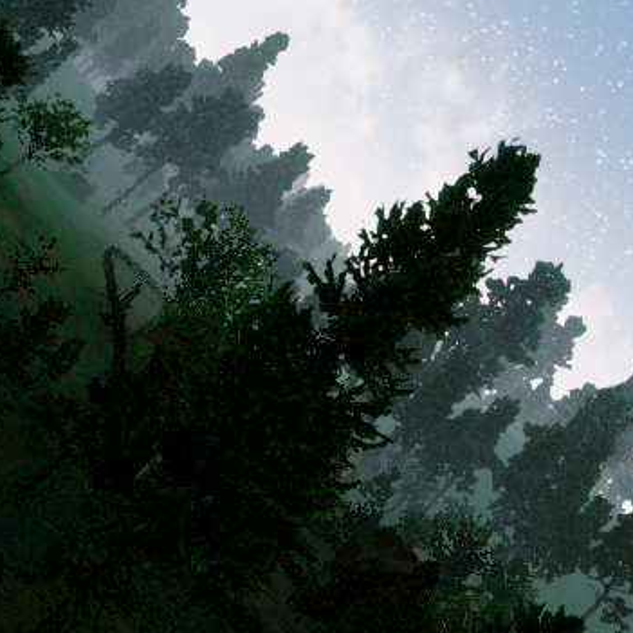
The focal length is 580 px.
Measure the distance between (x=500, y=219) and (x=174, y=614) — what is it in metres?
24.1

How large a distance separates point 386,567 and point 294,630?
12.7 metres

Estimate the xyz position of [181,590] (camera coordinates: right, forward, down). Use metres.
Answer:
(-6.76, 31.22, 13.98)

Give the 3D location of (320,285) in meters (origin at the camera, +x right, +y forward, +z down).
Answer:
(0.21, 19.48, -1.09)

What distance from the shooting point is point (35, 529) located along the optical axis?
25.8 m

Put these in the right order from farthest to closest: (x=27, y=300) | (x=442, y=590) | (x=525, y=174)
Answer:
(x=442, y=590), (x=27, y=300), (x=525, y=174)

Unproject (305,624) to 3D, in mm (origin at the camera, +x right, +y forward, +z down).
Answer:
(-502, 41157, 21087)

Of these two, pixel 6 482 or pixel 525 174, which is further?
pixel 6 482

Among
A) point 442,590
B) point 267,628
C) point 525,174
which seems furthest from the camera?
point 442,590

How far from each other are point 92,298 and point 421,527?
173 feet

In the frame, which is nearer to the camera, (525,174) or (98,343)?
(525,174)

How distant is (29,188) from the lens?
76597 millimetres

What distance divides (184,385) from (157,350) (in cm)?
887

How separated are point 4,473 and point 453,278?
2140 cm

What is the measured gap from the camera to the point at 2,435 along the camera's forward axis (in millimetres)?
29175

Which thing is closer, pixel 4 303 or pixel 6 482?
pixel 6 482

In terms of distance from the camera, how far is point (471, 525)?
2754 inches

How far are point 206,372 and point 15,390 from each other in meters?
20.5

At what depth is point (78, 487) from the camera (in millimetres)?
31044

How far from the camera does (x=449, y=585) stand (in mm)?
71891

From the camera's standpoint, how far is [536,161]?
1872 centimetres

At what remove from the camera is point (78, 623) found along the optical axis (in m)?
24.2

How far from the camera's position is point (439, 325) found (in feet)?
57.7
